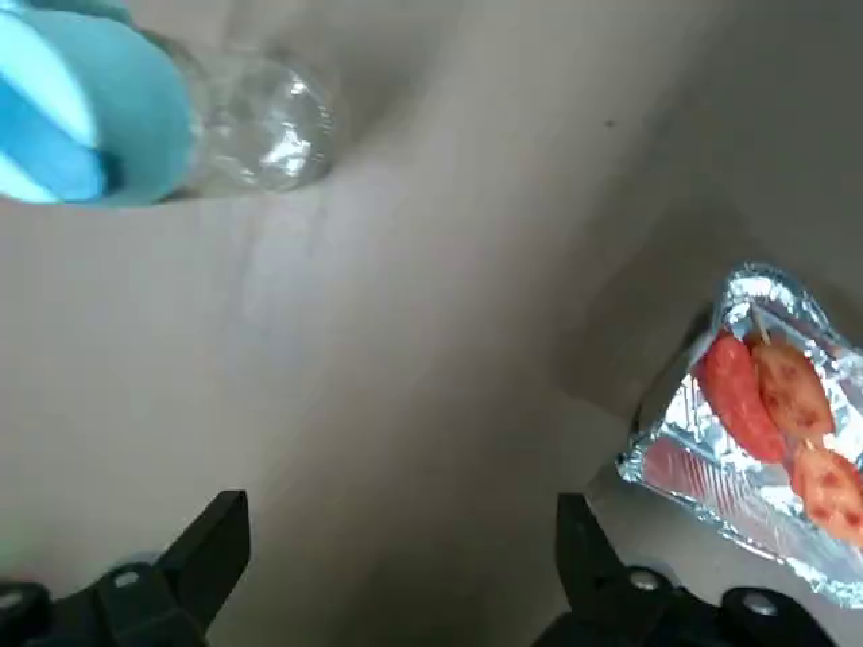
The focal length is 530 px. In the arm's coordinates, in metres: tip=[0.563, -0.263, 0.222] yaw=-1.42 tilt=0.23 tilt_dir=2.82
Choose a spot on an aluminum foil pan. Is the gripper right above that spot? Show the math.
Aluminum foil pan: pixel (681, 454)
Where the gripper would land: (460, 298)
Gap right in the picture ≈ 0.161 m
Gap up in the picture ≈ -0.111 m
Picture right, in the arm's axes = (cos(yaw), sin(yaw)) = (cos(-1.42), sin(-1.42)) = (0.150, -0.989)
Picture up, in the arm's axes = (-sin(yaw), cos(yaw)) = (0.989, 0.150)
Move = gap right * picture right + gap up * picture up = 0.161 * (0.150, -0.989) + (-0.111) * (0.989, 0.150) = (-0.086, -0.176) m
Target = tip + move = (0.563, -0.263) + (-0.086, -0.176) = (0.477, -0.439) m
Length of the move = sqrt((-0.086)^2 + (-0.176)^2) = 0.196 m
Lined up (within 0.02 m)? 0.196 >= 0.02, so no
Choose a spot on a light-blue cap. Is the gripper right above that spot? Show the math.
Light-blue cap: pixel (95, 100)
Where the gripper would land: (460, 298)
Gap right in the picture ≈ -0.099 m
Gap up in the picture ≈ 0.115 m
Picture right, in the arm's axes = (cos(yaw), sin(yaw)) = (cos(-1.42), sin(-1.42)) = (0.150, -0.989)
Picture up, in the arm's axes = (-sin(yaw), cos(yaw)) = (0.989, 0.150)
Move = gap right * picture right + gap up * picture up = -0.099 * (0.150, -0.989) + 0.115 * (0.989, 0.150) = (0.099, 0.115) m
Target = tip + move = (0.563, -0.263) + (0.099, 0.115) = (0.662, -0.148) m
Length of the move = sqrt(0.099^2 + 0.115^2) = 0.152 m
Lined up (within 0.02 m)? 0.152 >= 0.02, so no
